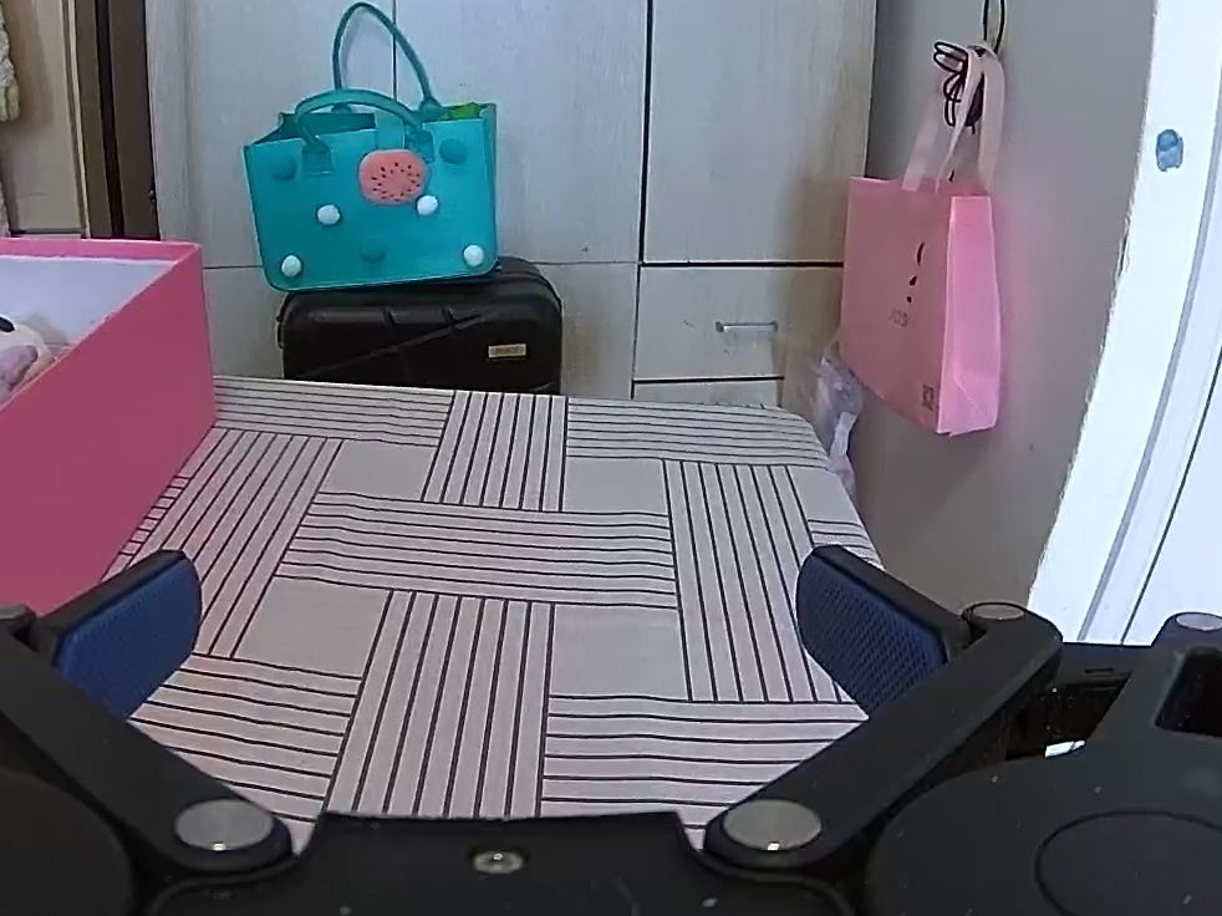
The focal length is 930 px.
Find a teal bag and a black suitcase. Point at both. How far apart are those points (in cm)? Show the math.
Teal bag: at (367, 191), depth ≈ 108.9 cm
Black suitcase: at (492, 331), depth ≈ 113.7 cm
Offset across the image ≈ 22.3 cm
Depth offset = 113.7 - 108.9 = 4.8 cm
Distance = sqrt(offset across the image^2 + depth offset^2) = sqrt(22.3^2 + 4.8^2) = 22.8 cm
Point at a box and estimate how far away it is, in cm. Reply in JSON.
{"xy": [21, 517], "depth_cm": 31.7}
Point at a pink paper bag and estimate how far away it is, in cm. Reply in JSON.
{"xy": [920, 286], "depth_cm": 97.6}
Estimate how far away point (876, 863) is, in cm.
5.1
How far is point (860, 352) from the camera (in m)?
1.143
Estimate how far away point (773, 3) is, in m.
1.215
